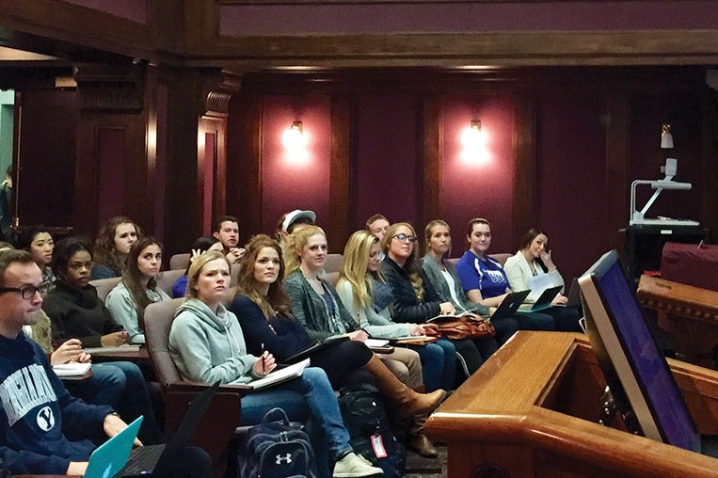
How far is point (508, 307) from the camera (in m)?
5.895
